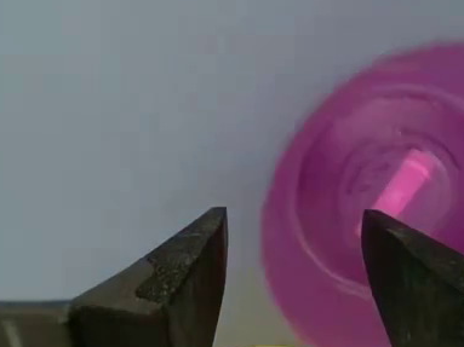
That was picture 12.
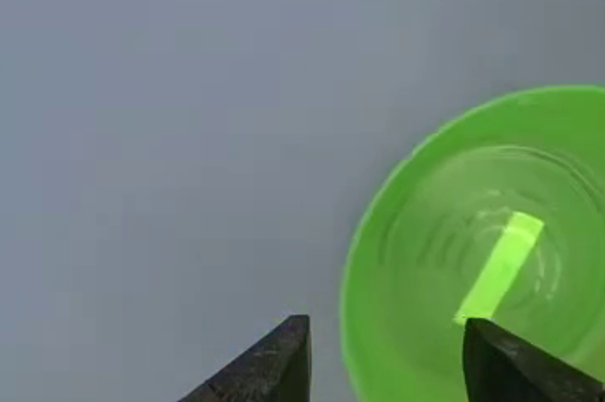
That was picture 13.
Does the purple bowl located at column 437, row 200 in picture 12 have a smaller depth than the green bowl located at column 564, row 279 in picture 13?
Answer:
yes
